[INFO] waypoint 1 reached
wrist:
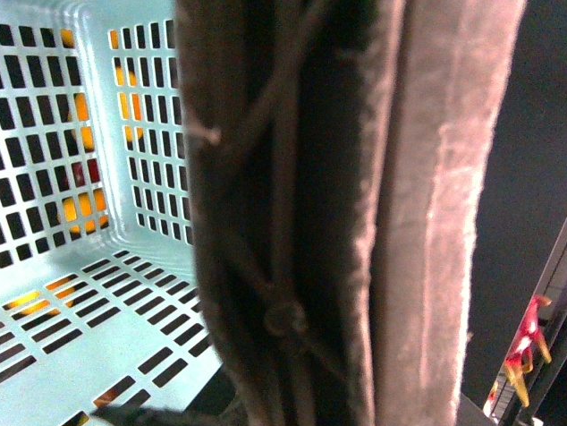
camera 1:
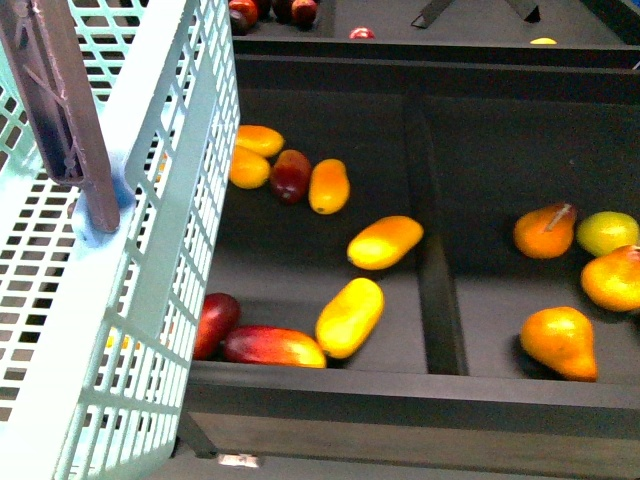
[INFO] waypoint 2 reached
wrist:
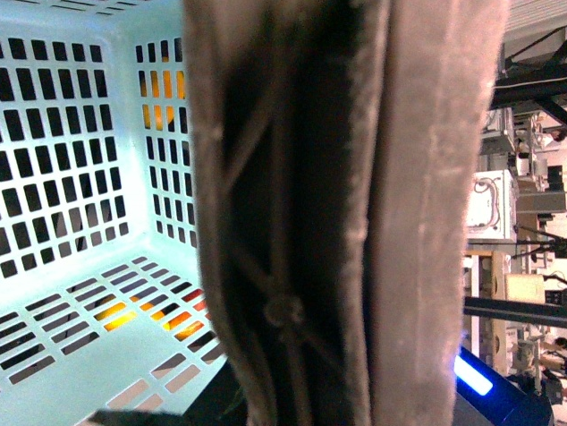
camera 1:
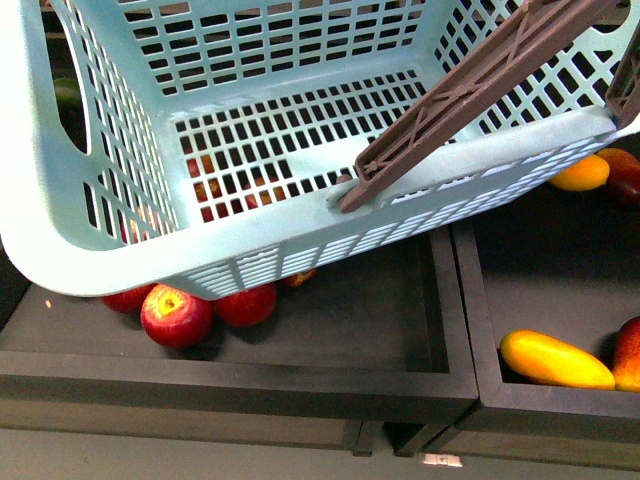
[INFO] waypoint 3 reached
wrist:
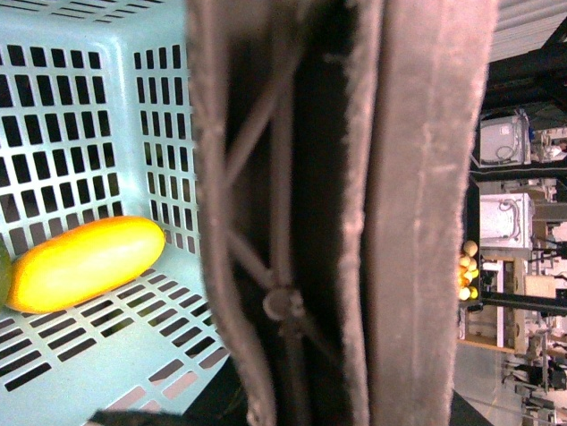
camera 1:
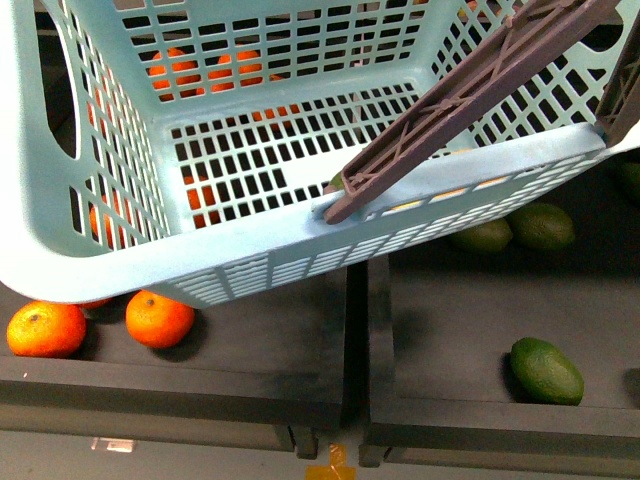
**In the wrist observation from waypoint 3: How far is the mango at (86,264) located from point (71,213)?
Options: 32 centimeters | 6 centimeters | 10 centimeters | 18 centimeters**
6 centimeters

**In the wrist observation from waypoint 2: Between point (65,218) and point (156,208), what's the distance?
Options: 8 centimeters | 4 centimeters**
8 centimeters

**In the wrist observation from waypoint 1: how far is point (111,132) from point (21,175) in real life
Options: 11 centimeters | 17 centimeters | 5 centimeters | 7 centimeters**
7 centimeters

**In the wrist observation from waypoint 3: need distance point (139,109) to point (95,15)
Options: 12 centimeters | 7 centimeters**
7 centimeters

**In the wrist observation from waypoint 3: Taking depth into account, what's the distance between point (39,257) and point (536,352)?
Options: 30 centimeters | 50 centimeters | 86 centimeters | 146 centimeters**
30 centimeters

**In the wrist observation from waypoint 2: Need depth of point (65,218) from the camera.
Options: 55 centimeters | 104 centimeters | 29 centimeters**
29 centimeters

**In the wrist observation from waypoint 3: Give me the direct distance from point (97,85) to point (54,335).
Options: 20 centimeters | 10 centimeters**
20 centimeters

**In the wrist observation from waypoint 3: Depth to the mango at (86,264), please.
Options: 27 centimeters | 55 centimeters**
27 centimeters

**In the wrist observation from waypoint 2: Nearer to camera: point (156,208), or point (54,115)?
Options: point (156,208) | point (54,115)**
point (54,115)

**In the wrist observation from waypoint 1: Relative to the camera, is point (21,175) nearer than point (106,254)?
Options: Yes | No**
Yes

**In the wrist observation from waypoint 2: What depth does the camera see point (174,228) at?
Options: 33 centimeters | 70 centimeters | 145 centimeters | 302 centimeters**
33 centimeters

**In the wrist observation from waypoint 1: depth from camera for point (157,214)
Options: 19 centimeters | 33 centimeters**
33 centimeters

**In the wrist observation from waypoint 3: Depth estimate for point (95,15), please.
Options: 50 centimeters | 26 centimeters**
26 centimeters

